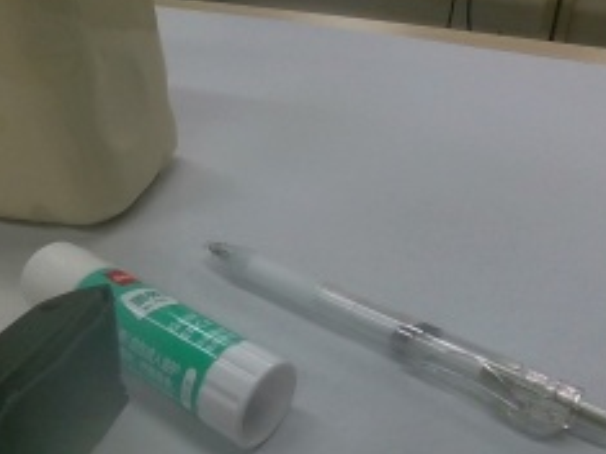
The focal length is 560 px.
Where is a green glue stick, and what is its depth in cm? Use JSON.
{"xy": [217, 375], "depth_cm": 14.1}
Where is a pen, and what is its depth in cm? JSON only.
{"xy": [542, 406], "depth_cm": 15.3}
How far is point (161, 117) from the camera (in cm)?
24.7
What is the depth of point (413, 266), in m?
0.209
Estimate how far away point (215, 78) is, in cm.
36.2
